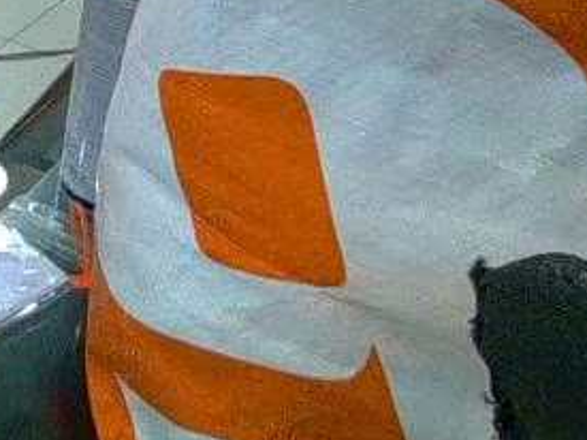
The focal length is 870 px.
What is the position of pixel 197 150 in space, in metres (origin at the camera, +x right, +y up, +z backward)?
(-0.029, 0.020, -0.258)

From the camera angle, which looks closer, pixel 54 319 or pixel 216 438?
pixel 216 438

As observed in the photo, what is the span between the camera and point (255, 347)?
27.1 cm

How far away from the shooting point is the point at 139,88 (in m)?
0.28

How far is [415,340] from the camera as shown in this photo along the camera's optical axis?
9.88 inches

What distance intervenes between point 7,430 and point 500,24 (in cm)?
25.9

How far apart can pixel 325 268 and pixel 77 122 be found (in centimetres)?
24.4

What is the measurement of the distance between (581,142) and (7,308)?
0.918ft

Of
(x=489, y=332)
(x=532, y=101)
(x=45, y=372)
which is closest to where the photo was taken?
(x=489, y=332)

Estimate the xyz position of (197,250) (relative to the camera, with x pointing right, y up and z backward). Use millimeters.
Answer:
(-31, -10, -270)

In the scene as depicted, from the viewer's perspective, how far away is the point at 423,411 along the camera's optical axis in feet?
0.86

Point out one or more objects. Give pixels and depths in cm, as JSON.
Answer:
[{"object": "red-capped spray can", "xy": [112, 24], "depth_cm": 40.2}]

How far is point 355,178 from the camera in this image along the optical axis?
0.24 metres

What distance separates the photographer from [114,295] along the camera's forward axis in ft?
1.01

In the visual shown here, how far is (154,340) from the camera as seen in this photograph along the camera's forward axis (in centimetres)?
29.5

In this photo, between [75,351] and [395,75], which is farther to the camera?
[75,351]

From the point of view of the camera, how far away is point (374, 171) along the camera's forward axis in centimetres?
23.4

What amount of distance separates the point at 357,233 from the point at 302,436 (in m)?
0.08
